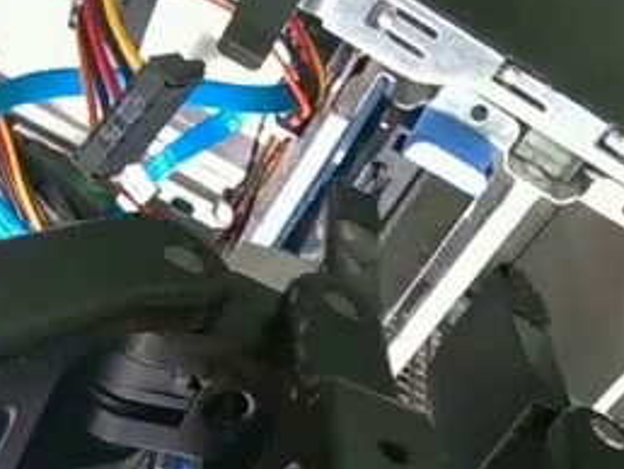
<question>what depth is the spot at (x=567, y=134) at
(in centimetres)</question>
<answer>17.0 centimetres</answer>
<question>Guess how far the spot at (x=501, y=383) is from the lens. (in centimetres)</question>
<answer>13.5 centimetres</answer>
<question>What's the camera's distance to the spot at (x=465, y=383) in centimetres?</question>
<answer>14.3 centimetres</answer>
<question>Distance of the spot at (x=318, y=361) from camera < 20 centimetres? (Y/N)</question>
<answer>Y</answer>
<question>Please tell me the depth of the spot at (x=354, y=32) as seen from the camera. (in centimetres)</question>
<answer>16.7 centimetres</answer>
<question>What's the range from the camera to the spot at (x=37, y=378) in centimetres?</question>
<answer>9.5 centimetres</answer>
